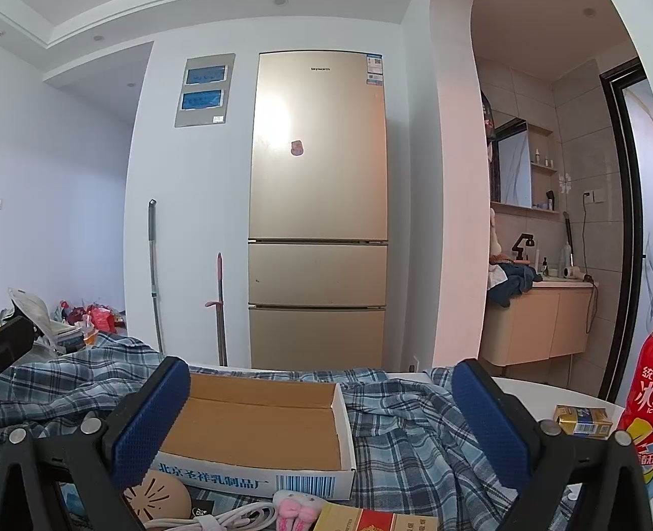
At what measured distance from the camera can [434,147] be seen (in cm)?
129.0

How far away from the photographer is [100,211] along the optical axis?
2.680 meters

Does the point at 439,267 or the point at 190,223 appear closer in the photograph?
the point at 439,267

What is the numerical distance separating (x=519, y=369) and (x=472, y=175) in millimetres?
1351

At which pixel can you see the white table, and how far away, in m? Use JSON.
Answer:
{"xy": [542, 391], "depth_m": 0.393}

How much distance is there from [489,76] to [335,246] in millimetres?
1675

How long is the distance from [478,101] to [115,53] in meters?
2.497

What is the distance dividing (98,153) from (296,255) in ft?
9.712

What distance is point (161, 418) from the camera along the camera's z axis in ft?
0.251

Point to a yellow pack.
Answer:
[582, 420]

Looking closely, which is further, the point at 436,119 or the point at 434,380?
the point at 436,119

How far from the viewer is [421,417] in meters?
0.343

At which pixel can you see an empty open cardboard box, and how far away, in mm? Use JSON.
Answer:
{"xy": [259, 427], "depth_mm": 331}

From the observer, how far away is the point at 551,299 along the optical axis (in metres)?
1.236

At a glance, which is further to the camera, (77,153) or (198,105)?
(77,153)

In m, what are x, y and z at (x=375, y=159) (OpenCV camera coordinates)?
(0.188, -0.404, 1.127)

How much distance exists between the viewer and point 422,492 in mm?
221

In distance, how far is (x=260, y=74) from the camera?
108.1cm

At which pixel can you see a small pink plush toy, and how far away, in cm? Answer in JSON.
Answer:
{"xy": [297, 520], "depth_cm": 17.4}

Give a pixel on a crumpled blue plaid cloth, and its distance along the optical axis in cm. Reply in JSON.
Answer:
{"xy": [411, 437], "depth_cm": 31.2}

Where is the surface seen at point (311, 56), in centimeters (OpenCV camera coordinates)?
(-5.6, -87.1, 108.1)

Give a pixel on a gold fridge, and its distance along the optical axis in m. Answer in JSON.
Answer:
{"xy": [318, 210], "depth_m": 1.130}

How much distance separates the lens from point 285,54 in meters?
1.077
